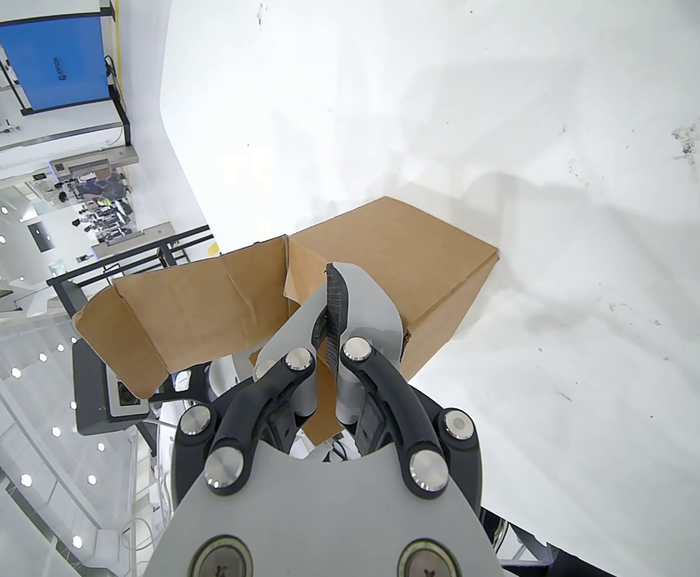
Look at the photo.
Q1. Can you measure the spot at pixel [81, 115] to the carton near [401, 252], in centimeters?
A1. 430.2 centimeters

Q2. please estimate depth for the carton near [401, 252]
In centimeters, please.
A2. 14.5 centimeters

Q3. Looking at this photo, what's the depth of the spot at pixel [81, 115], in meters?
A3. 2.655 meters

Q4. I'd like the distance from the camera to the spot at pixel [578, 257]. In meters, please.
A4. 0.124 meters

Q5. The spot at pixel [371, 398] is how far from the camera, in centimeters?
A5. 7.8 centimeters

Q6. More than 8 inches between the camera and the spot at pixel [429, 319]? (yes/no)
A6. no

